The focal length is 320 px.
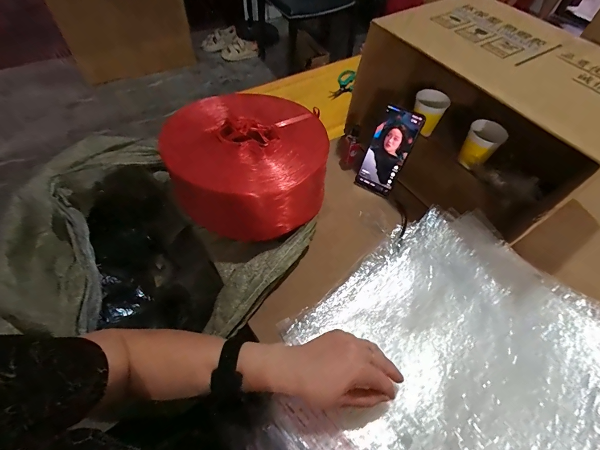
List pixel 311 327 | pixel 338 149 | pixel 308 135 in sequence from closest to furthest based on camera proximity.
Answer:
pixel 311 327
pixel 308 135
pixel 338 149

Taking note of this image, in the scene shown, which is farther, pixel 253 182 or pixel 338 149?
pixel 338 149

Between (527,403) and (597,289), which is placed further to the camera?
(597,289)

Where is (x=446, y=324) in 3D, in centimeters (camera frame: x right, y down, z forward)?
(21.7, 14.6, 47.6)

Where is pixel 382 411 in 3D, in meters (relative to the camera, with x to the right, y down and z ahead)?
(0.104, 0.235, 0.406)

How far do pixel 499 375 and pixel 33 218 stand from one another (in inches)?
33.18

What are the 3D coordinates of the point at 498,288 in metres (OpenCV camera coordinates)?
(0.312, 0.101, 0.507)

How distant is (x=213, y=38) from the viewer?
189.6cm

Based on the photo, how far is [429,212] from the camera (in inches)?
21.91

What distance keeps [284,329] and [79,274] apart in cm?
35.7

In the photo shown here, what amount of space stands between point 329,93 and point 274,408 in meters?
0.756

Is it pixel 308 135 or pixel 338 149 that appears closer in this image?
pixel 308 135

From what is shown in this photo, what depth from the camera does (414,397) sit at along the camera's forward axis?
0.419m

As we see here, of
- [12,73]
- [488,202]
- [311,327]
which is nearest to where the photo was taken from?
[311,327]

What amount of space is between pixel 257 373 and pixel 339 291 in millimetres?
184

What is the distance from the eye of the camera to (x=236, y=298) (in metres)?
0.481

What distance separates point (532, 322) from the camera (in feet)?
1.572

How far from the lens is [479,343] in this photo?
465 mm

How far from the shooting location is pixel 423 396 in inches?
16.55

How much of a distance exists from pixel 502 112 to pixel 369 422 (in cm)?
63.6

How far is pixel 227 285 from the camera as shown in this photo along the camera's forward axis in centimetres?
50.1

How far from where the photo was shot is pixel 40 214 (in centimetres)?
63.7

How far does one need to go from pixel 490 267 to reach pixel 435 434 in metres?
0.269
